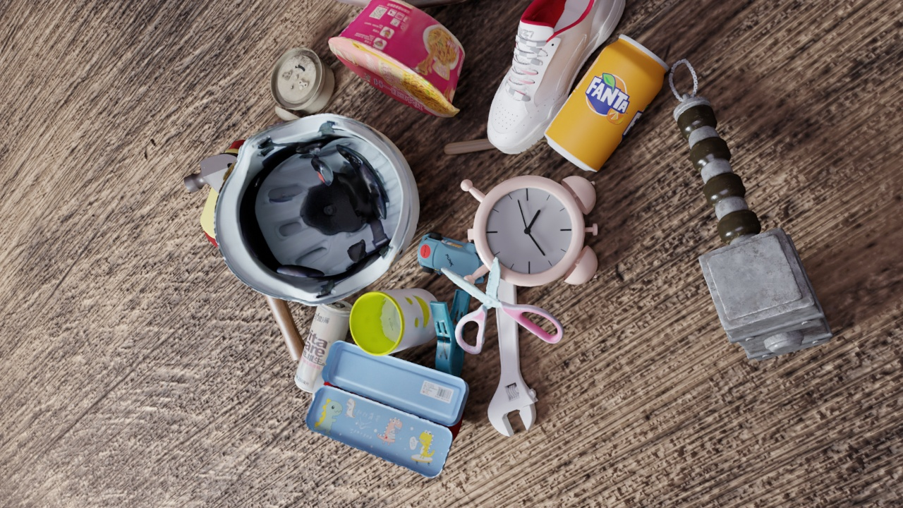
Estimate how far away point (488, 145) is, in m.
0.831
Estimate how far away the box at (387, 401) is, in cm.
83.1
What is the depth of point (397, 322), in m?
0.822
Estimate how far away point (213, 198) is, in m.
0.968
